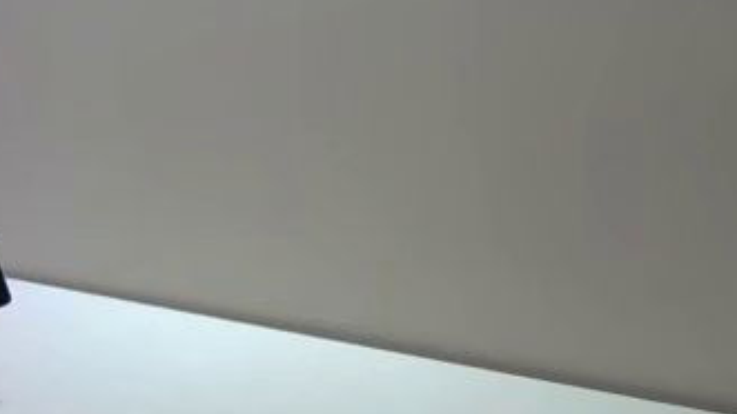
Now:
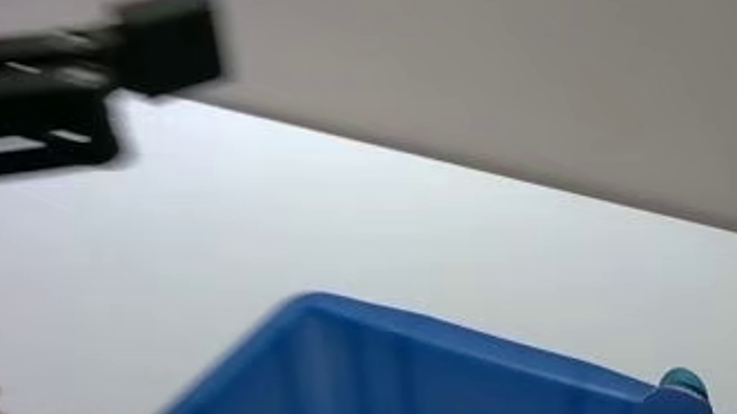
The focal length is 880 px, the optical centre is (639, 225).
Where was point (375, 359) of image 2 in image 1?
out of view
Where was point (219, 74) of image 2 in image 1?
[2, 300]
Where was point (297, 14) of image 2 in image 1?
[207, 221]
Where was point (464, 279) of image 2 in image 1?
out of view
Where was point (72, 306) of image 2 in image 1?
out of view
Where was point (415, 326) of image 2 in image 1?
out of view
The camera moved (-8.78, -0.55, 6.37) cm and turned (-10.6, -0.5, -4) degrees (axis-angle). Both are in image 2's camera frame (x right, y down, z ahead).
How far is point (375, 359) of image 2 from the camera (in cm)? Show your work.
Match in image 1: out of view, so can't triangulate
Depth by eye: about 36.0 cm
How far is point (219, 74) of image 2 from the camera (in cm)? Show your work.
Match in image 1: (2, 300)
Lens distortion: too large to triangulate
Depth by eye: about 17.3 cm
